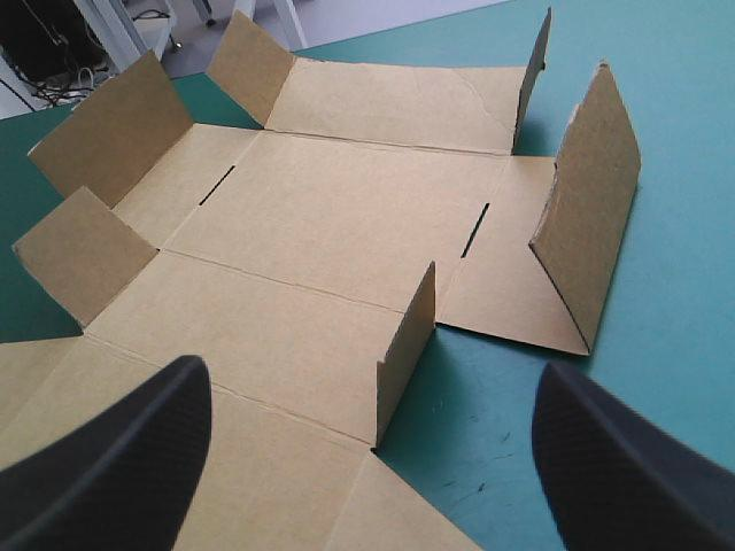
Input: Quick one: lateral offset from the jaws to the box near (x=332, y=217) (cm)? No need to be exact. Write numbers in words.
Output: left by three centimetres
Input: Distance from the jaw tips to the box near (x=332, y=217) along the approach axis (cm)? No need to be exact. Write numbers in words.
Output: thirty-seven centimetres
